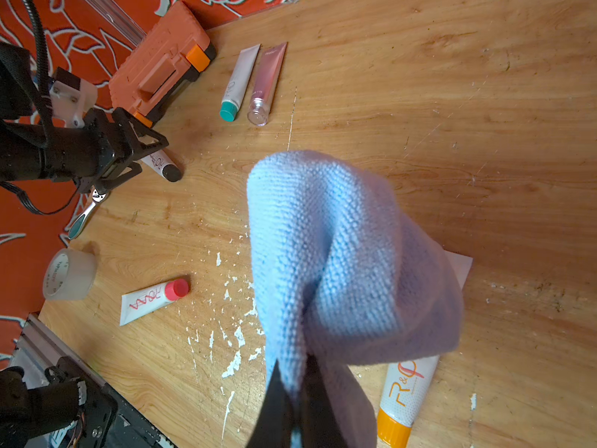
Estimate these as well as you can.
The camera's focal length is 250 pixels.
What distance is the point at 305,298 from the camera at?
8.0 cm
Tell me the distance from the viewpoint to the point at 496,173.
25.9 cm
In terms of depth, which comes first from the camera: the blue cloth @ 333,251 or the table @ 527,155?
the blue cloth
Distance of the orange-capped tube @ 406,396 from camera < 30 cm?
yep
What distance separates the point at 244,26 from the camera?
53.2 cm
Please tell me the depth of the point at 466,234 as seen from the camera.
25.7 cm
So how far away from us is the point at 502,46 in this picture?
29.0 cm
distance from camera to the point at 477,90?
28.9 cm
